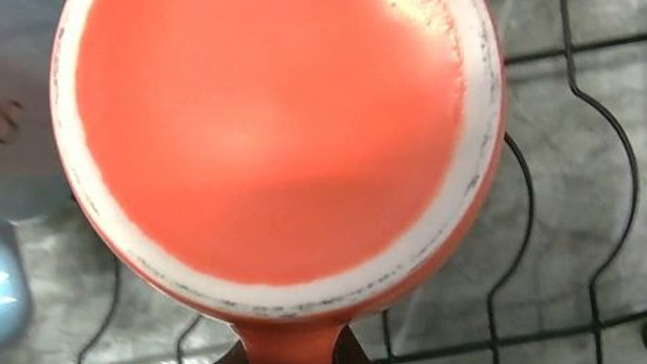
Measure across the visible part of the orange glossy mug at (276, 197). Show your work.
True size ≈ 5.1 cm
Endpoints: (77, 197), (483, 197)
Size in the image = 483 - 77 = 406 px
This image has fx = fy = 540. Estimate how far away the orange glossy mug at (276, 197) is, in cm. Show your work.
Distance from the camera = focal length · true size / size in the image = 540 · 5.1 / 406 = 6.8 cm
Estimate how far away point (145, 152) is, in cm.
6.6
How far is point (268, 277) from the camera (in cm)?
6.8
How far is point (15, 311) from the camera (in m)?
0.157
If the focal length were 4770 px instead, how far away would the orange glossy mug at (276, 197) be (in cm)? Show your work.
Distance from the camera = focal length · true size / size in the image = 4770 · 5.1 / 406 = 59.9 cm
